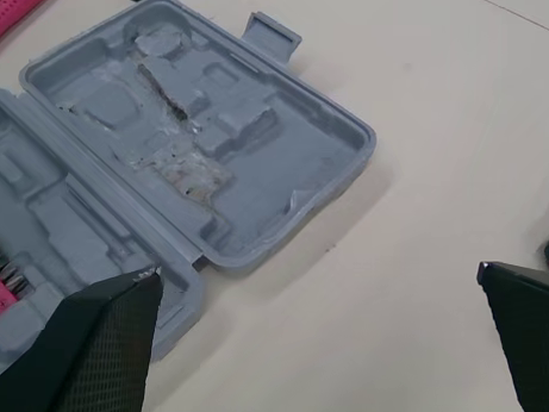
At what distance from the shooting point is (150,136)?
28.4cm

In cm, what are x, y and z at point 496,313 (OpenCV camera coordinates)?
(4.6, 2.2, 9.5)

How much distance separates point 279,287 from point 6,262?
0.451 feet

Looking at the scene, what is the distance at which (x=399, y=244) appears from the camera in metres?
0.25

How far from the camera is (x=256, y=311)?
8.93 inches

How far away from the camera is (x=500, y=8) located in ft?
1.21

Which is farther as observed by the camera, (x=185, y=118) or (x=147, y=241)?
(x=185, y=118)

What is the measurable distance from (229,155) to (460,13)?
0.740ft

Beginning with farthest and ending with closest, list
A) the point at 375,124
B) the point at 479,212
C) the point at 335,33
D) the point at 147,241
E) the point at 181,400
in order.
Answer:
the point at 335,33 > the point at 375,124 > the point at 479,212 > the point at 147,241 > the point at 181,400

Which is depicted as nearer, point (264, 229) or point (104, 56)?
point (264, 229)

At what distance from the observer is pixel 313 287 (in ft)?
0.77

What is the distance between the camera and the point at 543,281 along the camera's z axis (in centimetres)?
8.0

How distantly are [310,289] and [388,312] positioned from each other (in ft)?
0.13

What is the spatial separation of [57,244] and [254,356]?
11.2 centimetres

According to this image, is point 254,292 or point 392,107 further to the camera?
point 392,107

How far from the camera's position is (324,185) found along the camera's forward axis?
0.24 meters

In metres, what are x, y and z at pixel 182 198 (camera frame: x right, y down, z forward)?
(-0.048, -0.004, 0.249)

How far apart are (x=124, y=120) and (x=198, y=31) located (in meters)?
0.09

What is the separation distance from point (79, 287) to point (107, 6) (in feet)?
0.81

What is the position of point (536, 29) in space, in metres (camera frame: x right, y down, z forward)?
(0.197, -0.132, 0.355)

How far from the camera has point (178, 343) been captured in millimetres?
218

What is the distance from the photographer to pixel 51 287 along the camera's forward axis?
0.22 m

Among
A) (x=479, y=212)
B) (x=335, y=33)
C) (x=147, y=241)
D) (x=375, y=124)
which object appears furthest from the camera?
(x=335, y=33)
